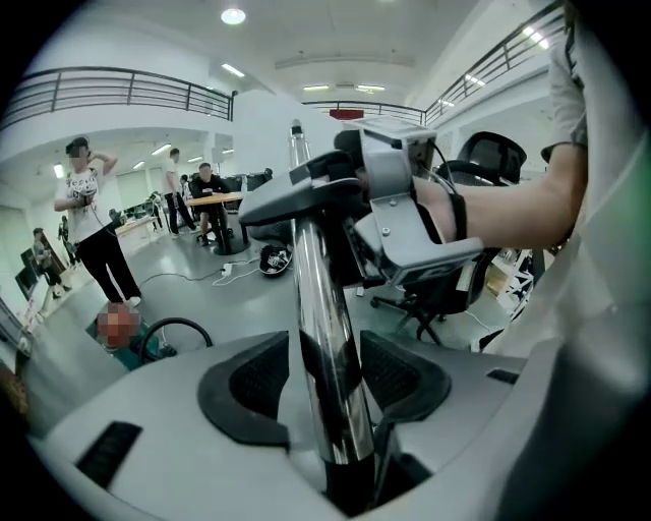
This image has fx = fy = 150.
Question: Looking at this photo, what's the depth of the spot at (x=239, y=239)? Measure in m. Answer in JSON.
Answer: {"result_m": 2.285}

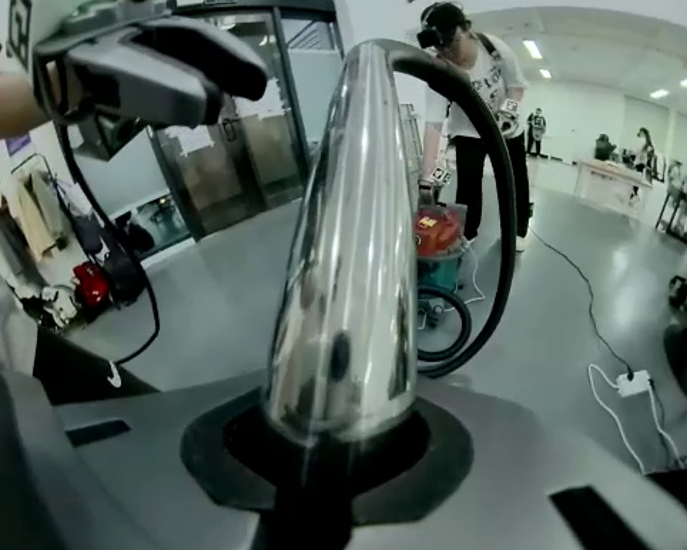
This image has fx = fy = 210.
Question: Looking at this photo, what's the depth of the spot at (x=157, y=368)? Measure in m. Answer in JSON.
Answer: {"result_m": 0.908}

